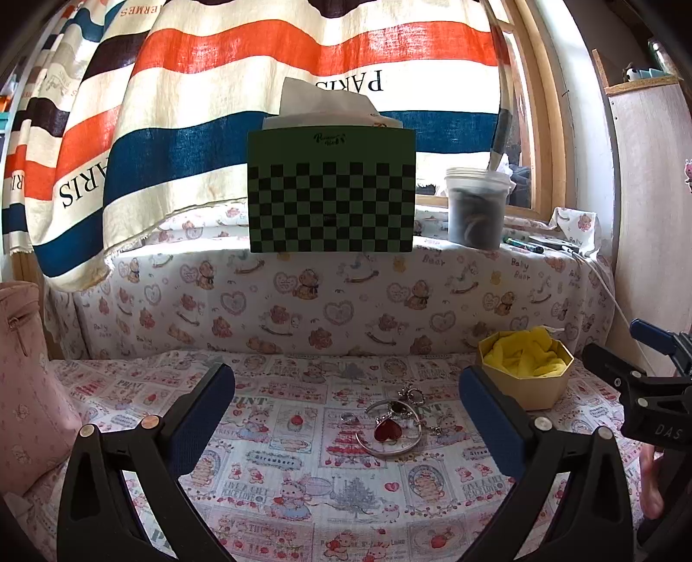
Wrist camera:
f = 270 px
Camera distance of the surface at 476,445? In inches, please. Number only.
7.1
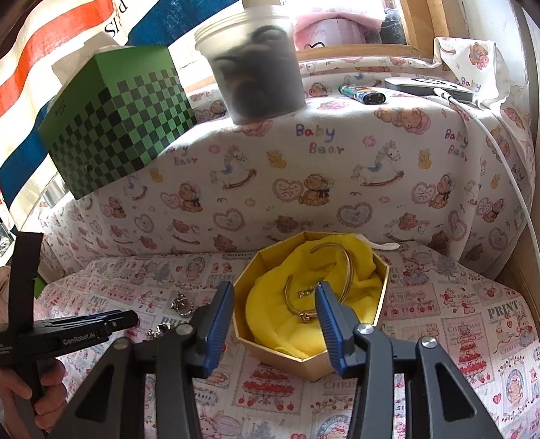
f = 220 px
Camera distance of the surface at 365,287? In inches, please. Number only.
6.0
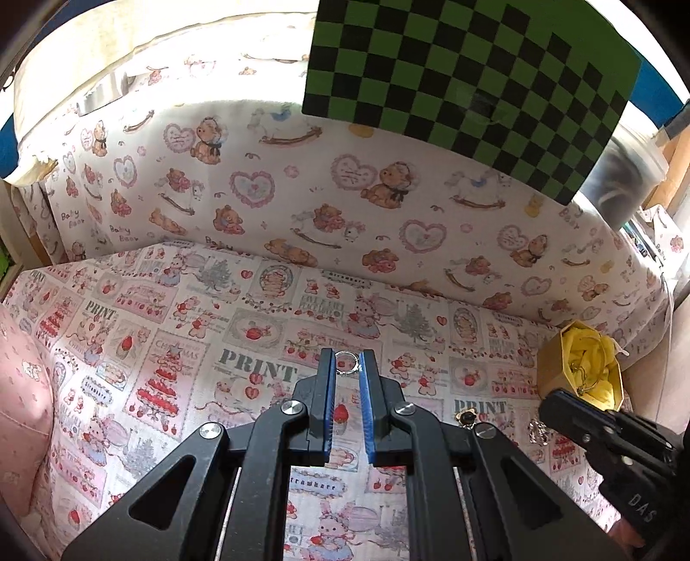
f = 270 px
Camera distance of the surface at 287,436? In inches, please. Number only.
2.8
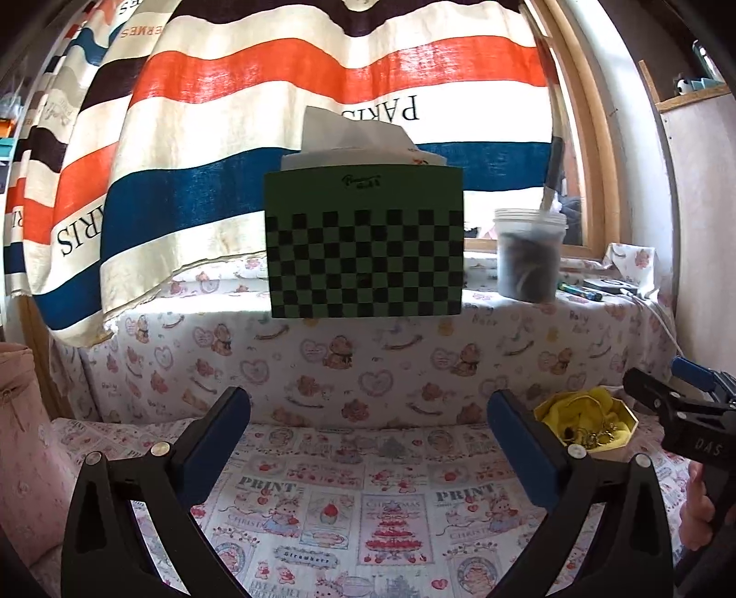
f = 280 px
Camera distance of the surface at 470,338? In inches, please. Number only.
10.8
